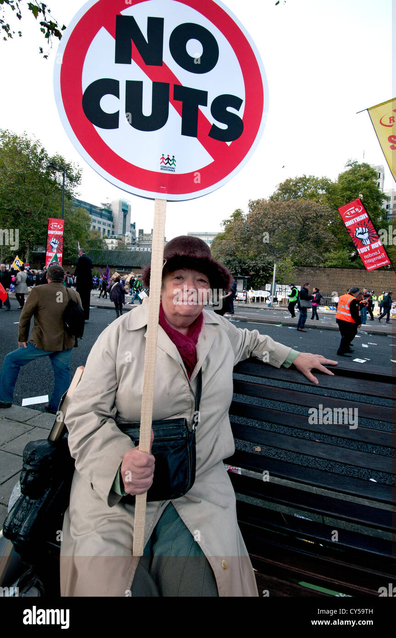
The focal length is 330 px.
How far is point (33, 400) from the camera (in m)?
4.535
